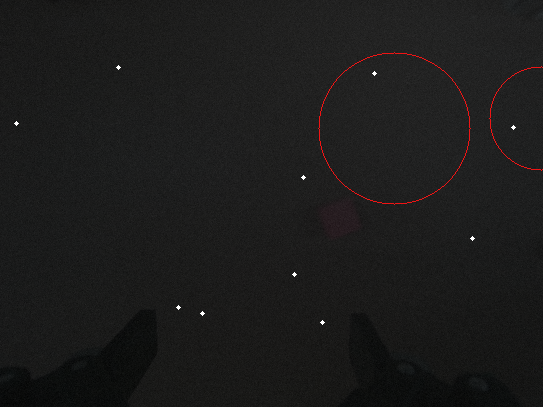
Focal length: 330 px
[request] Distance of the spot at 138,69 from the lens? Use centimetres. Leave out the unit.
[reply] 63.7
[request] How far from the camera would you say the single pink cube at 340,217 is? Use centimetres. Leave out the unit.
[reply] 59.0
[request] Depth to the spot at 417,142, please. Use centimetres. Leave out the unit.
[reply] 63.4
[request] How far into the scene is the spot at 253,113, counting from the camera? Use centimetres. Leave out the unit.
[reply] 63.7
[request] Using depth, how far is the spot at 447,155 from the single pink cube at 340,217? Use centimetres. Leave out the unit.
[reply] 25.2
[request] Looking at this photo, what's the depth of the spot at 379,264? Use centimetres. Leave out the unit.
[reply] 65.1
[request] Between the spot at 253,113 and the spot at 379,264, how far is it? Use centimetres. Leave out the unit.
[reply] 38.7
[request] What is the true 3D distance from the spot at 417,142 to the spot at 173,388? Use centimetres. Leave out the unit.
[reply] 70.0
